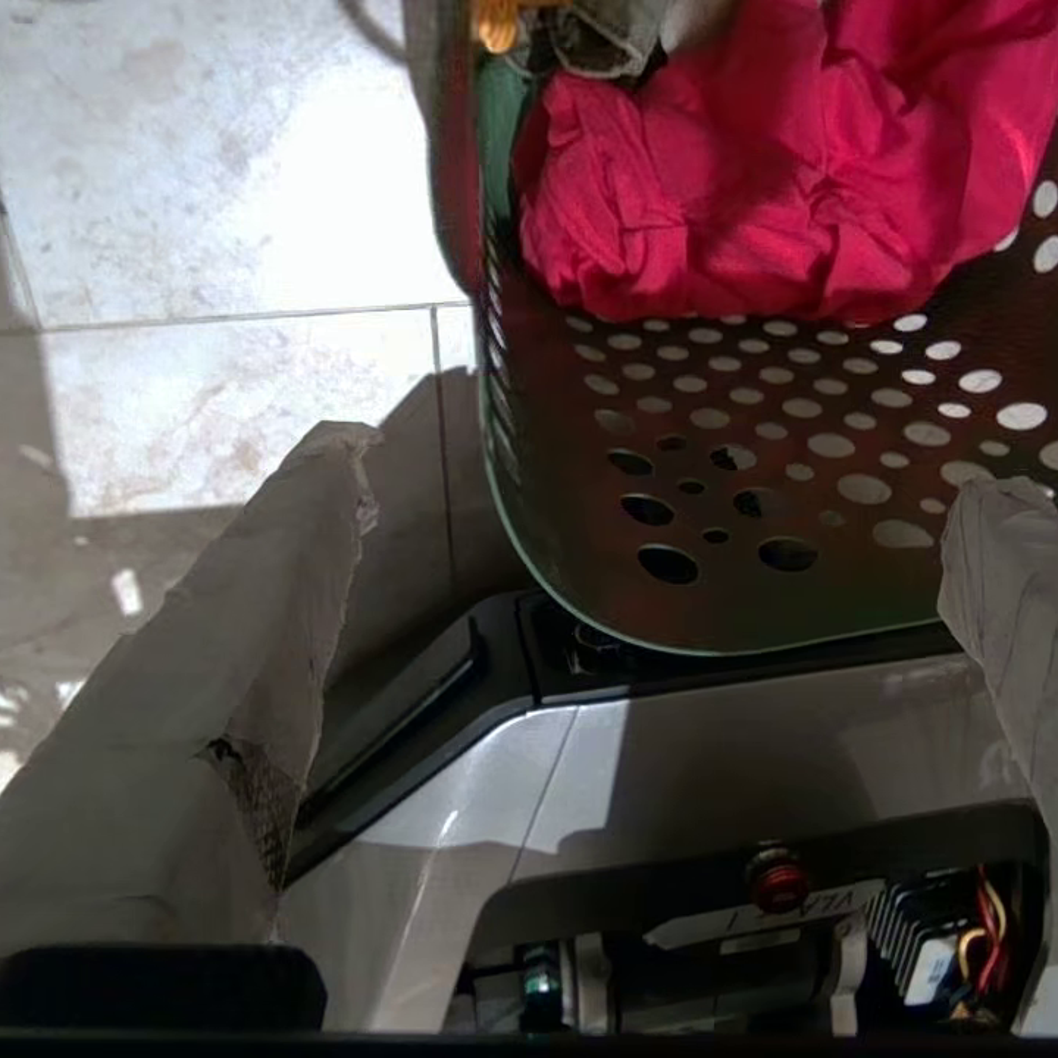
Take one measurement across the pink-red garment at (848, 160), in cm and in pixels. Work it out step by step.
Actual size ≈ 21.5 cm
Edge pixels: (515, 160), (1039, 160)
Apparent size = 1039 - 515 = 524 px
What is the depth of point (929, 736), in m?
0.388
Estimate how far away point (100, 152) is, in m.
0.459
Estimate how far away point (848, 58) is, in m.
0.373
